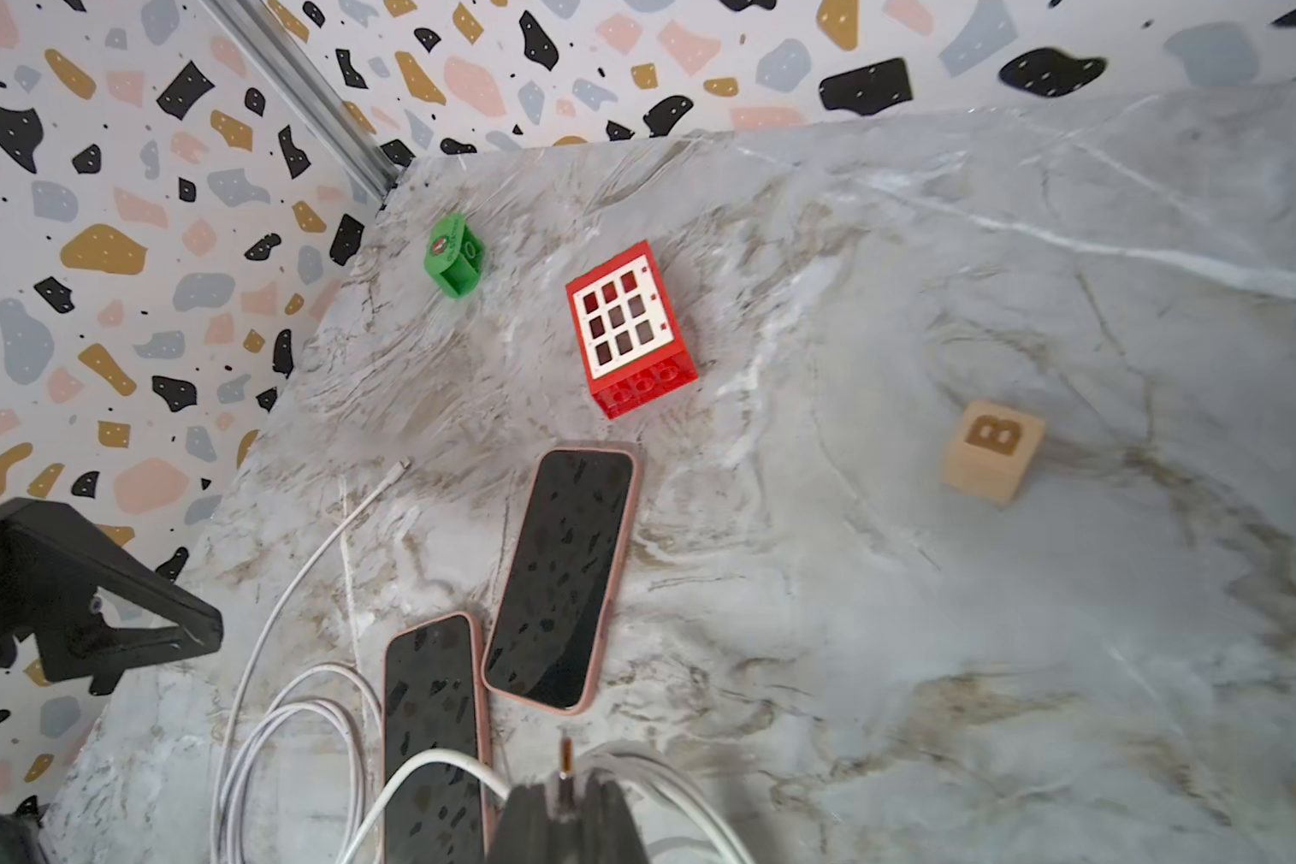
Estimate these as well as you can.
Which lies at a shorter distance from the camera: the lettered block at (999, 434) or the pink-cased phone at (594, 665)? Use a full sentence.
In this photo, of the lettered block at (999, 434) and the pink-cased phone at (594, 665), the one closer to the camera is the lettered block.
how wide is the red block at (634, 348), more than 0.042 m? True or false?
true
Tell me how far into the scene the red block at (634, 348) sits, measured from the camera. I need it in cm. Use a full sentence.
In camera coordinates, the red block at (634, 348) has a depth of 35.7 cm.
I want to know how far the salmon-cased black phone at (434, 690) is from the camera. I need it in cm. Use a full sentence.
From the lens, the salmon-cased black phone at (434, 690) is about 35.6 cm away.
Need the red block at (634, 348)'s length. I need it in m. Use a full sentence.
From one end to the other, the red block at (634, 348) is roughly 0.098 m.
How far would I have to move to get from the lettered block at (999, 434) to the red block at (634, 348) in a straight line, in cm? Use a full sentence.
The actual distance between the lettered block at (999, 434) and the red block at (634, 348) is close to 19.1 cm.
